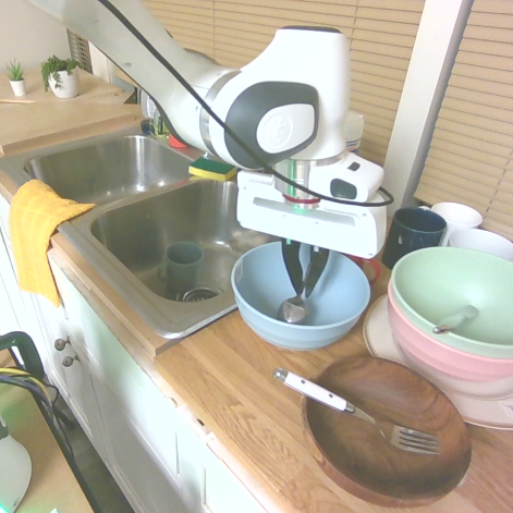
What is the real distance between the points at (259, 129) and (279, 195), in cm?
15.8
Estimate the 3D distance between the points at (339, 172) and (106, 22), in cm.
28.2
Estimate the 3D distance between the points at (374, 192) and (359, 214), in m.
0.029
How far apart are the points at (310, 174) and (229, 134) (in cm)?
12.6
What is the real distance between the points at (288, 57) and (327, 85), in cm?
5.2
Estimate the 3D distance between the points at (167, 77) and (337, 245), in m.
0.283
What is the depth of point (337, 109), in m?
0.453
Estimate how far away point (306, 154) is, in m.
0.475
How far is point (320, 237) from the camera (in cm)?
54.4
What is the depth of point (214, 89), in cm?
42.6
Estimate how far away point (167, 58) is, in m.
0.456
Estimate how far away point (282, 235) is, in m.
0.588
